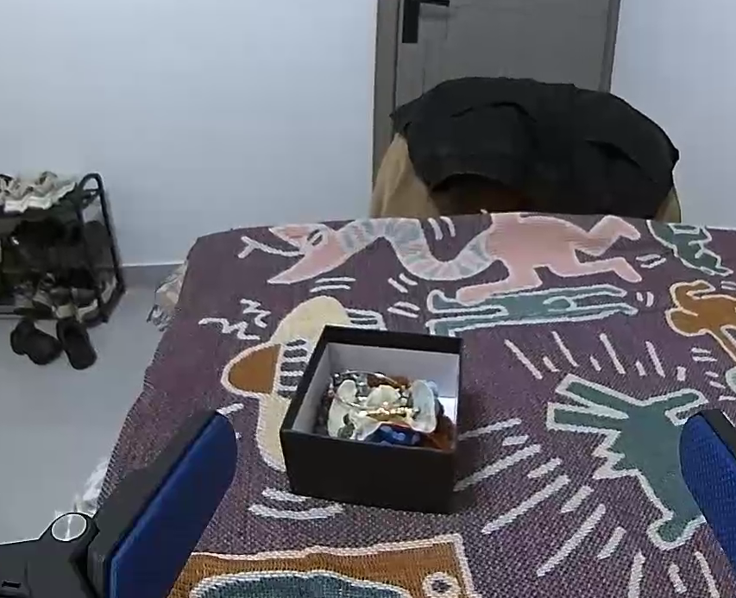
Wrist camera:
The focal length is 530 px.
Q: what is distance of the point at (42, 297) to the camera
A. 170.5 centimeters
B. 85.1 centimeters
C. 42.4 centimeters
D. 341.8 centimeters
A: A.
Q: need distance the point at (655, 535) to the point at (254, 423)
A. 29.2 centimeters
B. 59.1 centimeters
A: A.
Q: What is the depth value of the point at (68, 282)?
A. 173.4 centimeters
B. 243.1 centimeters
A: A.
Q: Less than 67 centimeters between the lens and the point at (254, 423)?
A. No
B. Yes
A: B.
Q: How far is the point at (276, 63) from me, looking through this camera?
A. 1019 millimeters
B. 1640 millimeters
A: B.
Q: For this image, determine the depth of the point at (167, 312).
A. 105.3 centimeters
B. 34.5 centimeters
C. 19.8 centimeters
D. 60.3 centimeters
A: D.
